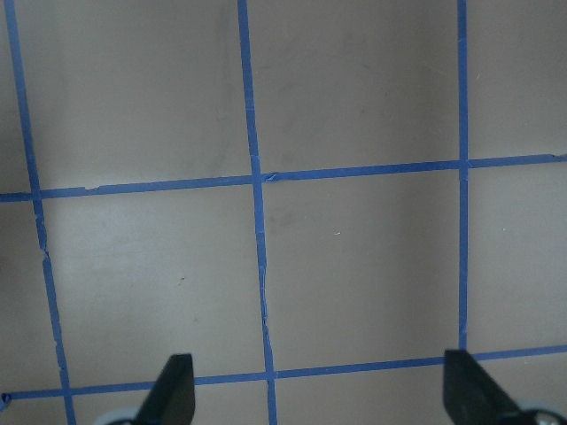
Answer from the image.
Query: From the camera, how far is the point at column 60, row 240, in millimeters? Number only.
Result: 460
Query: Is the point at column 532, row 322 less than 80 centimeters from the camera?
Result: yes
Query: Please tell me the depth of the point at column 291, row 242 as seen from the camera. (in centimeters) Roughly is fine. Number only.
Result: 47
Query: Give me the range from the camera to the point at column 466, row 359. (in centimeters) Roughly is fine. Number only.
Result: 14
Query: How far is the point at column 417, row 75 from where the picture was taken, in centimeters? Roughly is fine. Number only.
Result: 45
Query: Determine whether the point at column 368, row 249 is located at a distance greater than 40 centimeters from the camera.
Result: yes
